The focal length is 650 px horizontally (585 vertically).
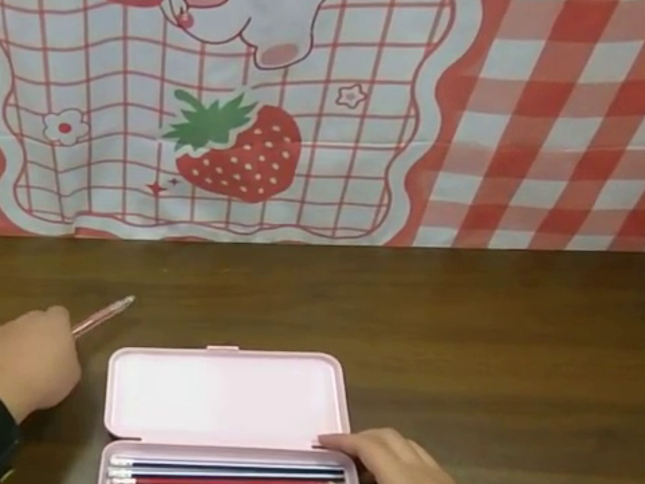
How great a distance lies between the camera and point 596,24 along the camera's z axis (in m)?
0.621

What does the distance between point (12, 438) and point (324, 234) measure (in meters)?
0.440

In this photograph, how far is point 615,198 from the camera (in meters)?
0.773

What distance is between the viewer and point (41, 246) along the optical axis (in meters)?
0.720

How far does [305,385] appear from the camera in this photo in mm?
576

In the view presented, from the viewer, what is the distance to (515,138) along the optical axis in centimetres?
69.7

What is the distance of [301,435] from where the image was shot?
1.820ft

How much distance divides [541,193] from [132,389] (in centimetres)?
46.2

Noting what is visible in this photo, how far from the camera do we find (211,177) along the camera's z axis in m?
0.686

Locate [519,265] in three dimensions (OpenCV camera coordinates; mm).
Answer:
(196, 28, 797)

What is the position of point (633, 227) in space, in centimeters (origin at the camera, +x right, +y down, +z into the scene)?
(30.0, -1.6, 80.4)

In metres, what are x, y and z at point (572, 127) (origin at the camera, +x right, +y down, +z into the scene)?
(0.215, -0.116, 0.698)

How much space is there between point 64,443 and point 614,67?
0.588 metres

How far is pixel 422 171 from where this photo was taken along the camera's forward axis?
72.4cm

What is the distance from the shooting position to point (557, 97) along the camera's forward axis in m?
0.671
